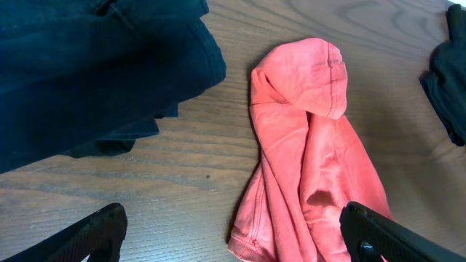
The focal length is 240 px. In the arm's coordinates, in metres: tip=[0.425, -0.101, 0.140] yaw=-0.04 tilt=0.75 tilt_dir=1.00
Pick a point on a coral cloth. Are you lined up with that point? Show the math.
Coral cloth: pixel (316, 174)
Spot straight below the gripper: (167, 190)
Offset right in the picture ≈ 0.161 m
Offset up in the picture ≈ 0.015 m
Picture right, in the arm's axes = (cos(yaw), sin(yaw)) = (cos(-0.04), sin(-0.04)) = (0.999, -0.040)
Picture up, in the arm's axes = (-sin(yaw), cos(yaw)) = (0.040, 0.999)
Move = offset right × picture right + offset up × picture up = 0.161 × (0.999, -0.040) + 0.015 × (0.040, 0.999) = (0.161, 0.009) m
Target = tip + move = (0.425, -0.101) + (0.161, 0.009) = (0.586, -0.092) m
Length of the move = √(0.161² + 0.009²) = 0.161 m
Lined up (within 0.02 m)? 0.161 ≥ 0.02, so no
